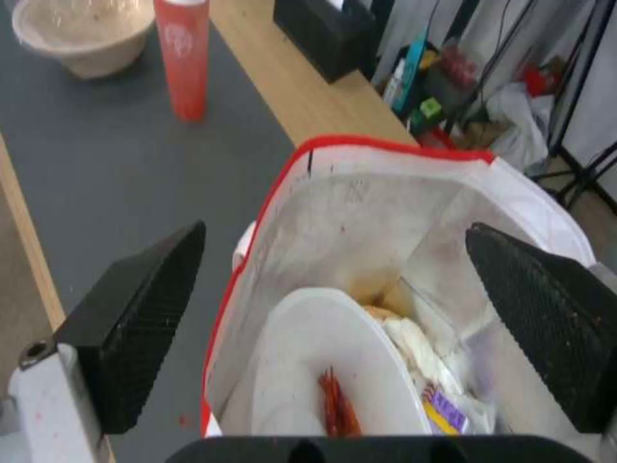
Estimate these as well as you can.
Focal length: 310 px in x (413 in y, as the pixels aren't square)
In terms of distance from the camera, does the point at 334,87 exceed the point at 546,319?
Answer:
Yes.
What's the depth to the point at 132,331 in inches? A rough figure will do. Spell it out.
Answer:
Three inches.
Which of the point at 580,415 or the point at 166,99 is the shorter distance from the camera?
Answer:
The point at 580,415.
